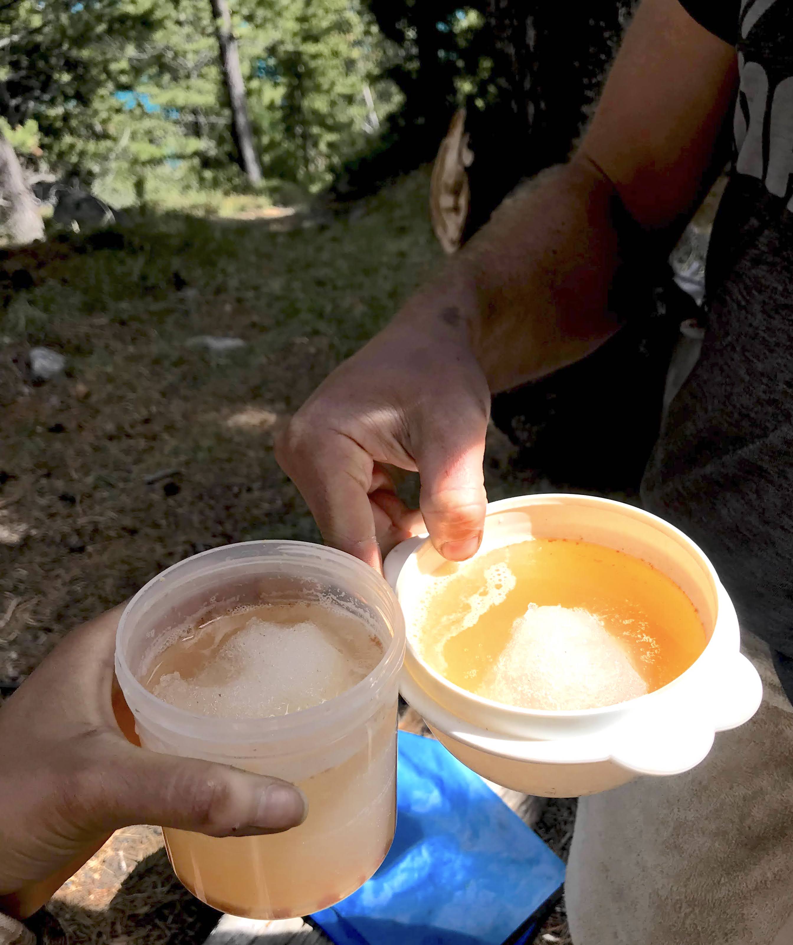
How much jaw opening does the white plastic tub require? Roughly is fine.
0.12 meters

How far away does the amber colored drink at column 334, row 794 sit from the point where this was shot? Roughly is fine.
0.36 meters

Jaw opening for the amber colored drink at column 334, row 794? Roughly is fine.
0.08 meters

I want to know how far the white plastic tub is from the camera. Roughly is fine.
0.35 meters

